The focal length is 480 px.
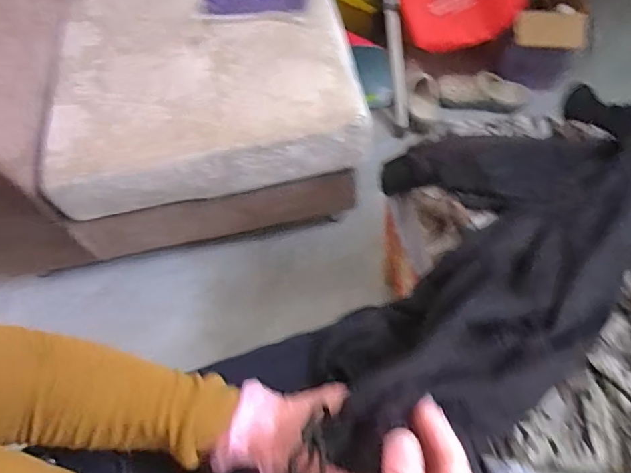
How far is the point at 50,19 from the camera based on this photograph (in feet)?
3.754

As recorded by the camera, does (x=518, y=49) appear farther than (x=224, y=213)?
Yes

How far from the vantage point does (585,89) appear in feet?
2.813

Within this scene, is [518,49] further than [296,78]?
Yes

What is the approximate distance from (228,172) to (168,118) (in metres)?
0.164

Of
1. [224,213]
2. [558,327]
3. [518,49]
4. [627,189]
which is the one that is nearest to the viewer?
[558,327]

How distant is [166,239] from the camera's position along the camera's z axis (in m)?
1.182

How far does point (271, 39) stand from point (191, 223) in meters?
0.465

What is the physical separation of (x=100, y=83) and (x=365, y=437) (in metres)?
0.997

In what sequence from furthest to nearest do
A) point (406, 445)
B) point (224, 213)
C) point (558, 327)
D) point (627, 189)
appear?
point (224, 213) → point (627, 189) → point (558, 327) → point (406, 445)

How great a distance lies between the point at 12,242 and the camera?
3.705 ft

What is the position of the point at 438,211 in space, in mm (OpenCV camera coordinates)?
(181, -38, 704)

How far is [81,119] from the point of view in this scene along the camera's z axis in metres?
1.014

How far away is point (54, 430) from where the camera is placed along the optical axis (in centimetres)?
39.4

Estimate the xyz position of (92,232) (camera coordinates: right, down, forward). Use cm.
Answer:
(-50.6, -1.3, 111.7)

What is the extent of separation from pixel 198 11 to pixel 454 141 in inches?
28.39

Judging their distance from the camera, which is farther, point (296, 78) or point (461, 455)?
point (296, 78)

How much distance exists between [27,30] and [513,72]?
1.248 m

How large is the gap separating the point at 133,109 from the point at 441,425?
90.7 centimetres

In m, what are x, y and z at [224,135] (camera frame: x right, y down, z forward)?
(-0.181, -0.202, 0.950)

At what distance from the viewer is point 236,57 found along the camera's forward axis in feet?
3.555

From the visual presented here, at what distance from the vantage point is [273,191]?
108.1cm

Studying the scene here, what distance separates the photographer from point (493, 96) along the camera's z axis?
1.447m
